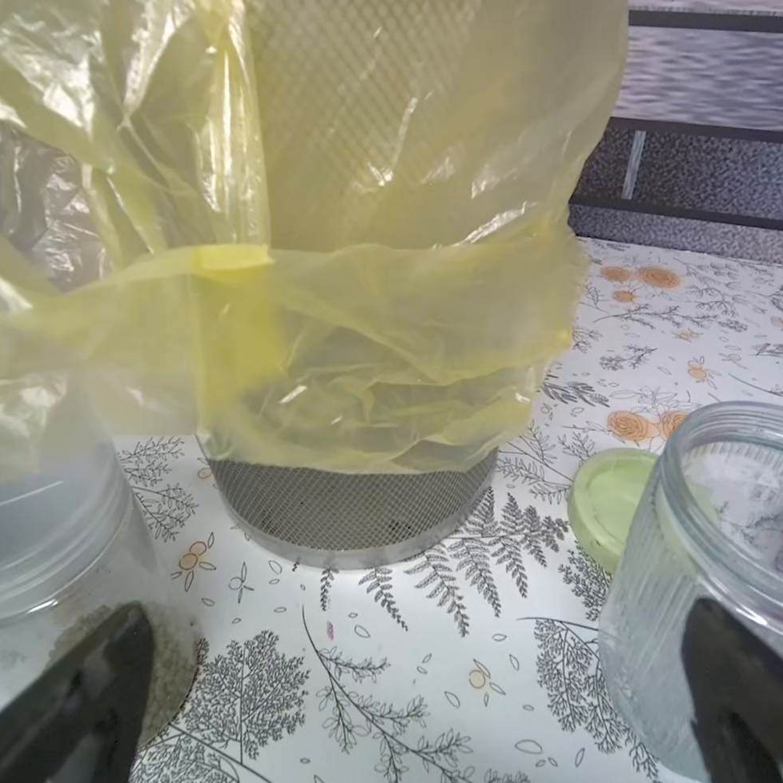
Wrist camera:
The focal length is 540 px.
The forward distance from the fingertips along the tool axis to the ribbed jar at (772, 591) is 4cm.
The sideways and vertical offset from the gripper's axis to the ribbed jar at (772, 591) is 10cm right and 4cm down.
